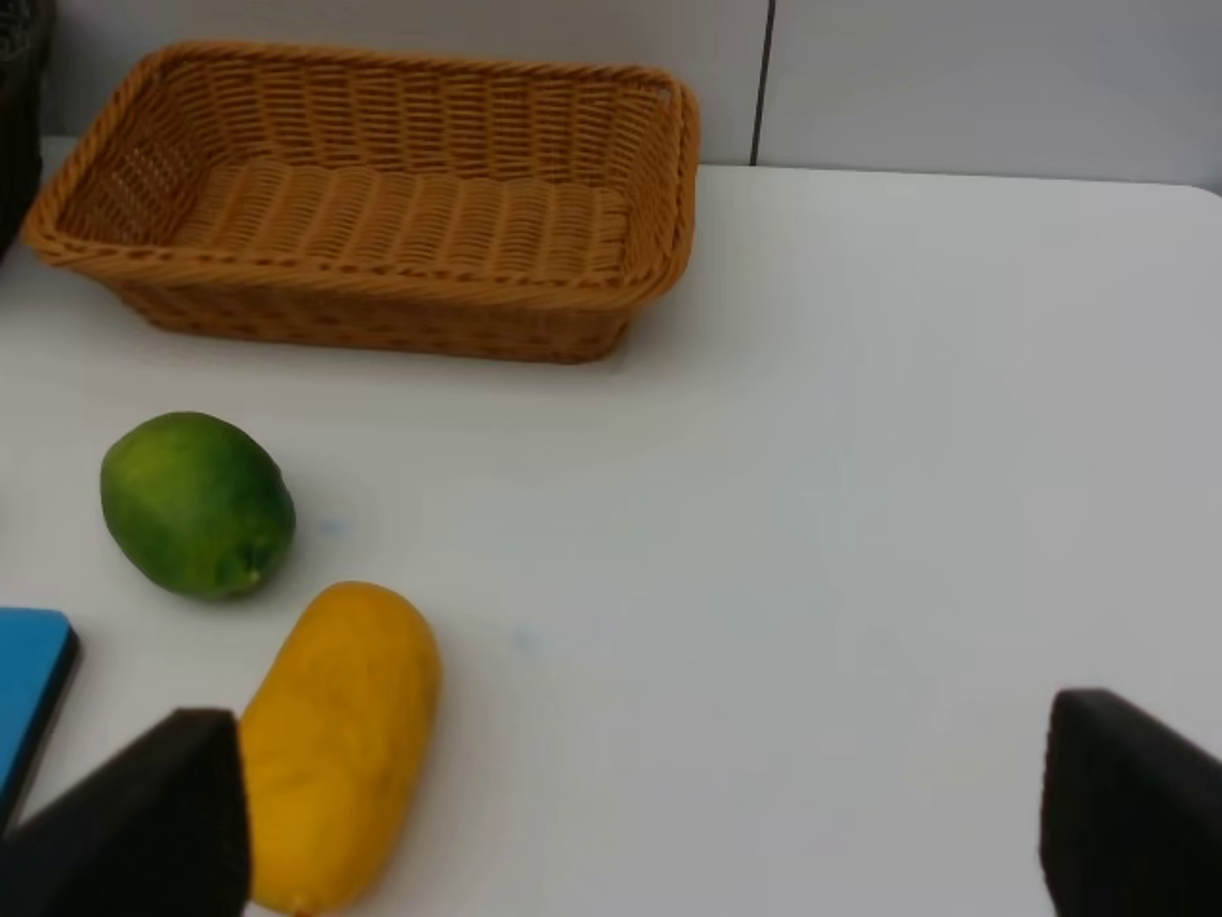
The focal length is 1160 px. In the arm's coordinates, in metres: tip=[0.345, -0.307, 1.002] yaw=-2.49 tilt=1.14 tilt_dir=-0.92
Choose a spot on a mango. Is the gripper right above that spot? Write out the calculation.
Mango: pixel (338, 742)
Spot straight below the gripper: below the picture
Offset right in the picture ≈ -0.079 m
Offset up in the picture ≈ 0.122 m
Picture right, in the arm's axes = (cos(yaw), sin(yaw)) = (cos(-2.49), sin(-2.49)) = (-0.795, -0.606)
Picture up, in the arm's axes = (-sin(yaw), cos(yaw)) = (0.606, -0.795)
Move = offset right × picture right + offset up × picture up = -0.079 × (-0.795, -0.606) + 0.122 × (0.606, -0.795) = (0.137, -0.049) m
Target = tip + move = (0.345, -0.307) + (0.137, -0.049) = (0.482, -0.356) m
Distance to move = √(0.137² + (-0.049)²) = 0.145 m
Lined up (within 0.02 m)? 0.145 ≥ 0.02, so no
